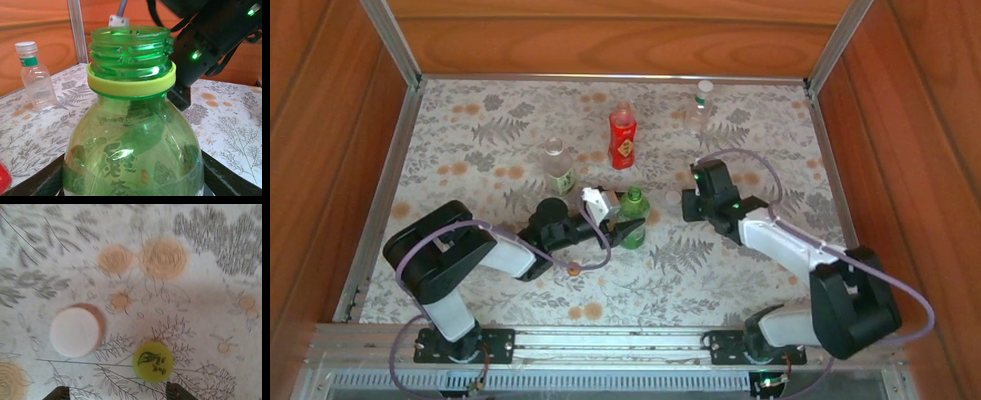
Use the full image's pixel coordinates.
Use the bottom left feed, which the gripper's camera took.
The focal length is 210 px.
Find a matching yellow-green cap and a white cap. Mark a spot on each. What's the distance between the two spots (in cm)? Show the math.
Matching yellow-green cap: at (153, 362), depth ≈ 15.2 cm
White cap: at (76, 331), depth ≈ 16.0 cm
Gap in the image plane ≈ 6.2 cm
Depth gap = 16.0 - 15.2 = 0.8 cm
Straight-line distance = sqrt(gap in the image plane^2 + depth gap^2) = sqrt(6.2^2 + 0.8^2) = 6.3 cm
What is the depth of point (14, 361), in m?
0.169
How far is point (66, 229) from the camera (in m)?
0.190
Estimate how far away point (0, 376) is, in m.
0.167
